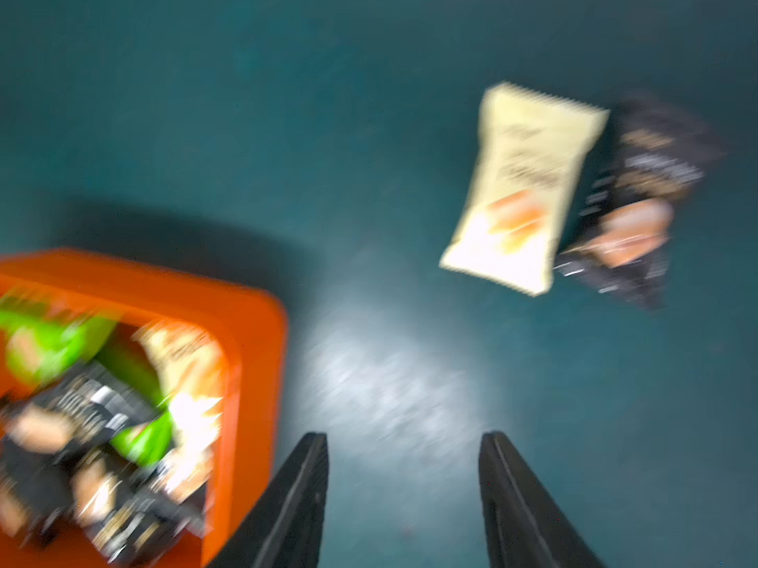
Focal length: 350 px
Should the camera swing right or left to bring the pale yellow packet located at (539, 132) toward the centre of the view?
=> right
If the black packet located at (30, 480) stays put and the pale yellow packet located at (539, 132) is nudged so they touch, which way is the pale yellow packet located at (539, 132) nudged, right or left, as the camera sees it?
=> left
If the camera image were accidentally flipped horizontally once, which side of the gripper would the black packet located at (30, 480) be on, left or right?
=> right
